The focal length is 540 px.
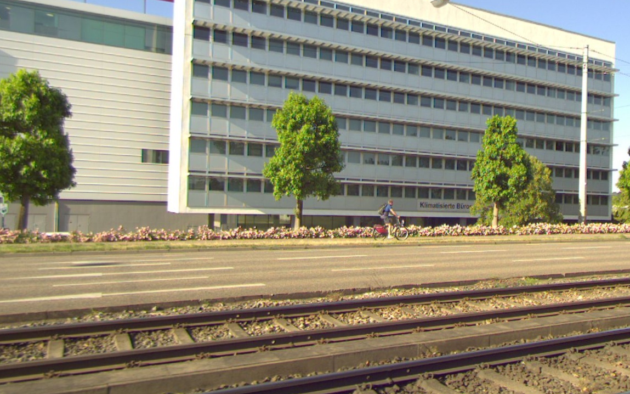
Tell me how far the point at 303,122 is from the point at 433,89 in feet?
124

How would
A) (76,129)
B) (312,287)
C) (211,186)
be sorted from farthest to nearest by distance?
(76,129) > (211,186) > (312,287)

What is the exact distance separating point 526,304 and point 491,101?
2437 inches

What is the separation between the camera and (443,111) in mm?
62700

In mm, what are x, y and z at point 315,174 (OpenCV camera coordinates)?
(76, -1075, 27083)

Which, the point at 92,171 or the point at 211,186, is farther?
the point at 92,171

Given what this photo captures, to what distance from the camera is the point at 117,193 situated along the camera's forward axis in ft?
217

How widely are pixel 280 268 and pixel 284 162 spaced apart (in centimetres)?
1400

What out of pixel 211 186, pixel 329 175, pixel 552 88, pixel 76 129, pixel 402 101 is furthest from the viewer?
pixel 552 88

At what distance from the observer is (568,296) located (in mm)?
9018

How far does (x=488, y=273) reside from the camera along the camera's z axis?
35.8 feet

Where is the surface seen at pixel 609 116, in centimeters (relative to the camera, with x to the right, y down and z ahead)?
(4160, -1095, 7194)

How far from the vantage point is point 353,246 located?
19.7 metres

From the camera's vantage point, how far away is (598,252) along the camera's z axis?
1729 centimetres

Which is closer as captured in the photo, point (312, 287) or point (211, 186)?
point (312, 287)

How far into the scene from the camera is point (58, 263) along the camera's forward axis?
14.3 m

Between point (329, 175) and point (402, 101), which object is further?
point (402, 101)

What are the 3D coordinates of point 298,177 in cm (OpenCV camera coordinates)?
(-77, -93, 2710)

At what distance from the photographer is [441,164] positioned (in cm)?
6266

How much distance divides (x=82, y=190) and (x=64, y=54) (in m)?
14.7

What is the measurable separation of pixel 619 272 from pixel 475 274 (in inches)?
137

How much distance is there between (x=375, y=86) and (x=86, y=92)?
1292 inches

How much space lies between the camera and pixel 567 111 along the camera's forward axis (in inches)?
2746
